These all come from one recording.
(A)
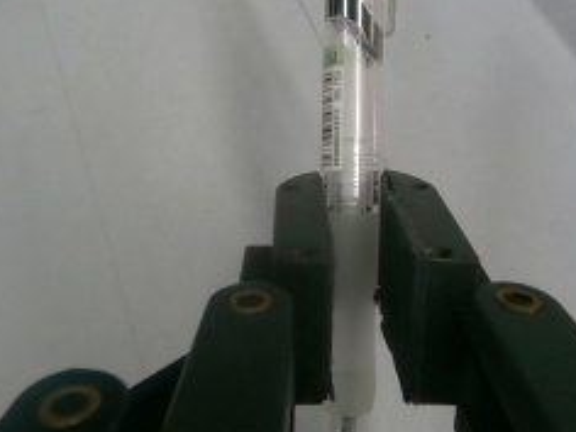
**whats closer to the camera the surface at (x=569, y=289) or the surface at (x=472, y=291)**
the surface at (x=472, y=291)

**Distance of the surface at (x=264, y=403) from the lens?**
54 millimeters

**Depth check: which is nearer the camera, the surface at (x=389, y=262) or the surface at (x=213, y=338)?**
the surface at (x=213, y=338)

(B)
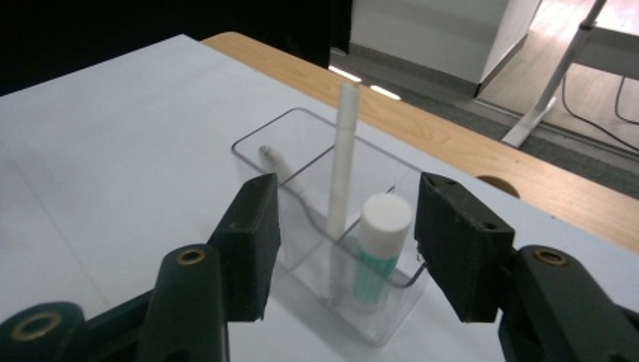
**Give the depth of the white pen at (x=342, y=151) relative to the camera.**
198 millimeters

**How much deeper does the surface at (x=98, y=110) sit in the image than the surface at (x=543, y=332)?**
351 millimeters

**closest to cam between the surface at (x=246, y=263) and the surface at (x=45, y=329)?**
the surface at (x=45, y=329)

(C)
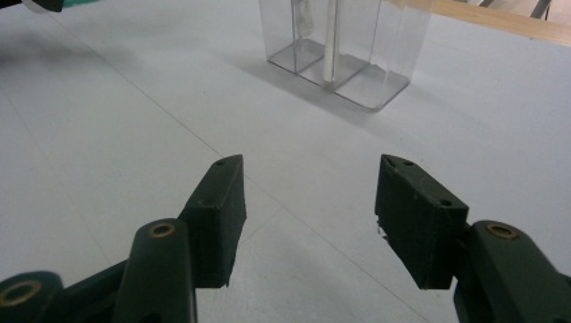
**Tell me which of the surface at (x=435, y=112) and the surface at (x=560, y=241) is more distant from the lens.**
the surface at (x=435, y=112)

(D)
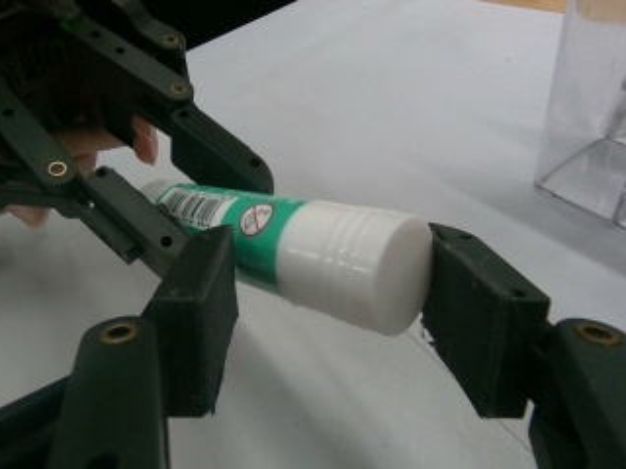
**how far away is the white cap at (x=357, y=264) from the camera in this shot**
84 millimeters

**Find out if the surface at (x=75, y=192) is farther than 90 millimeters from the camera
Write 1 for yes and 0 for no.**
1

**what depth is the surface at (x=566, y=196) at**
214 millimeters

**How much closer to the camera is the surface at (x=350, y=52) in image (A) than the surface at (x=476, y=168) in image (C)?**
103 millimeters

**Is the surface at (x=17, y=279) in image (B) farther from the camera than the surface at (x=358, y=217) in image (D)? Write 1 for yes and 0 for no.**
1

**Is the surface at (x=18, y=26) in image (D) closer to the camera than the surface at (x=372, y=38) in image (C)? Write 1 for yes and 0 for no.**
1

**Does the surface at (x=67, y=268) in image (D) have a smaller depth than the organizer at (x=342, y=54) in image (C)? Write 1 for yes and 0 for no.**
0

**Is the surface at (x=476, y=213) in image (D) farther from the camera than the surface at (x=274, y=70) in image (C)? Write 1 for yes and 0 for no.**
0

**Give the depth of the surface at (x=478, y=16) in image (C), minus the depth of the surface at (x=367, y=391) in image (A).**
267 millimeters

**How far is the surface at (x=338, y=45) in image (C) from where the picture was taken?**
212 millimeters

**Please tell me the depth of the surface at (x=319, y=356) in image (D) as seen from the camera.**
184 millimeters

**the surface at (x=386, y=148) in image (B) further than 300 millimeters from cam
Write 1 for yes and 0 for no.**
1

